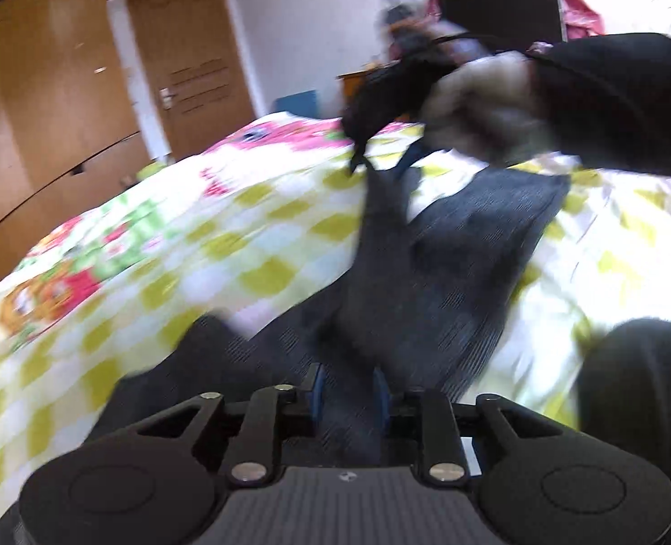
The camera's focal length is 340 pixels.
- farther of the spot at (266, 154) and the door @ (195, 89): the door @ (195, 89)
- distance the door @ (195, 89) to the spot at (459, 169): 109 inches
- distance camera to the spot at (106, 323): 15 inches
- farther one between the spot at (105, 103) and the spot at (459, 169): the spot at (105, 103)
- larger camera distance the spot at (480, 384) or the spot at (90, 358): the spot at (90, 358)
